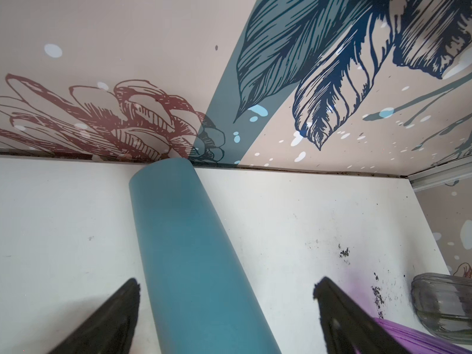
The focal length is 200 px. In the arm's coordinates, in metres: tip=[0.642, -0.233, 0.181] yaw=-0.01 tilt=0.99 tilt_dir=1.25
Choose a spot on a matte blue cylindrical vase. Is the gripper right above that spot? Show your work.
Matte blue cylindrical vase: at (208, 314)
Where the gripper would land: (186, 283)
Offset right in the picture ≈ 0.016 m
Offset up in the picture ≈ -0.018 m
Picture right, in the arm's axes = (cos(yaw), sin(yaw)) = (cos(-0.01), sin(-0.01)) = (1.000, -0.010)
Picture up, in the arm's axes = (-sin(yaw), cos(yaw)) = (0.010, 1.000)
Move = offset right × picture right + offset up × picture up = 0.016 × (1.000, -0.010) + (-0.018) × (0.010, 1.000) = (0.016, -0.018) m
Goal = tip + move = (0.642, -0.233) + (0.016, -0.018) = (0.658, -0.251) m
Length of the move = √(0.016² + (-0.018)²) = 0.024 m
Lined up (within 0.02 m)? 0.024 ≥ 0.02, so no
